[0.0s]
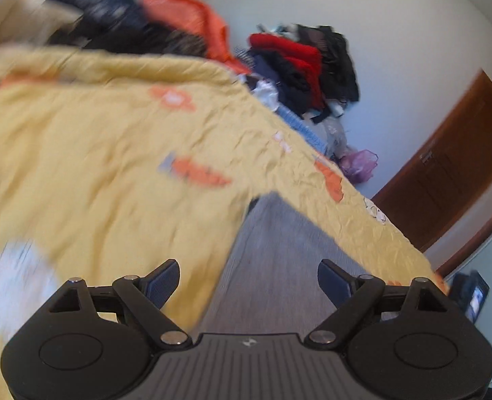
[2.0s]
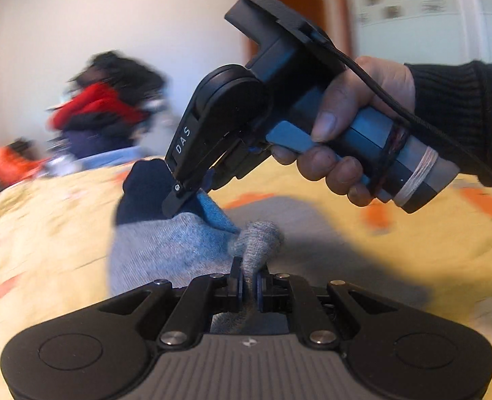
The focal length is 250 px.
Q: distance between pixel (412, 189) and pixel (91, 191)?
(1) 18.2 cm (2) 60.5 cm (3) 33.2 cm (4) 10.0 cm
(2) 60.5 cm
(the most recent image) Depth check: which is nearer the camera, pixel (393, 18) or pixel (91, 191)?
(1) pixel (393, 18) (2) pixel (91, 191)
(2) pixel (91, 191)
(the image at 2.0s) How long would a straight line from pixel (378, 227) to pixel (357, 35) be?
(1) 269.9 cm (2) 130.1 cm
(2) 130.1 cm
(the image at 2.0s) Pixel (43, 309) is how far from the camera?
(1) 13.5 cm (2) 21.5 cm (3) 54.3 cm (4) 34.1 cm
(2) 21.5 cm
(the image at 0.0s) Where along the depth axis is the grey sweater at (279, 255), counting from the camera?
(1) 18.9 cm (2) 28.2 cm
(2) 28.2 cm
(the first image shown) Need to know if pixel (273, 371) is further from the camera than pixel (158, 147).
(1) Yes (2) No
(2) No
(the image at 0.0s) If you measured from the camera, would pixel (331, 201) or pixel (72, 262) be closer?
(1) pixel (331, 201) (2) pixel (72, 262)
(2) pixel (72, 262)
